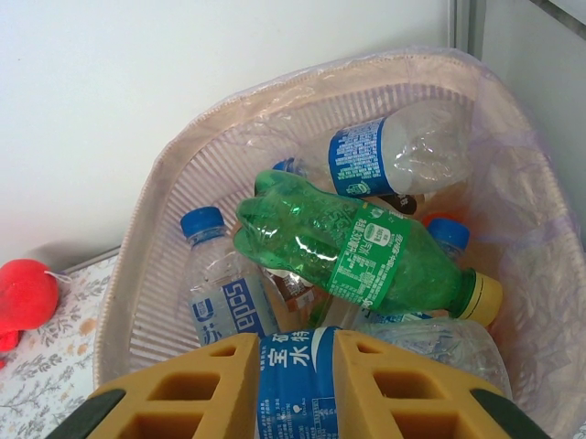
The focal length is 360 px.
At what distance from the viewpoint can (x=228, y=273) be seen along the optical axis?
0.250 metres

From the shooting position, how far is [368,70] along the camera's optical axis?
25.3 cm

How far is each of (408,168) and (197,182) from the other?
0.169m

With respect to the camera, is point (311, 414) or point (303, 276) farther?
point (303, 276)

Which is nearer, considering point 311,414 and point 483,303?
point 311,414

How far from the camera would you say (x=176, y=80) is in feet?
1.614

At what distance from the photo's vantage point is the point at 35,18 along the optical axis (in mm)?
401

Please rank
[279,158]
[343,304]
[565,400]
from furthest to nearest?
[279,158] > [343,304] > [565,400]

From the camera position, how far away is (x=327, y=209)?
210mm

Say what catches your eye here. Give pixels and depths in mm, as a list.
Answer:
- blue-labelled bottle (296, 384): 171 mm
- blue label (227, 291): 245 mm

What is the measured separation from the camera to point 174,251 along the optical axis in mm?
272

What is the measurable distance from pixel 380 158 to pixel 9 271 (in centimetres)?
68.1

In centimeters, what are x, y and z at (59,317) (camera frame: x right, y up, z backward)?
(-42.5, -18.0, -64.9)

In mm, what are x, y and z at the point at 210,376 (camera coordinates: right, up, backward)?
(-17, -31, -71)

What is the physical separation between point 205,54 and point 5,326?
56.4 centimetres

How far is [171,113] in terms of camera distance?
530mm

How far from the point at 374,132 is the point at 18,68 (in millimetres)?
454

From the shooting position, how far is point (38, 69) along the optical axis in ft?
1.456
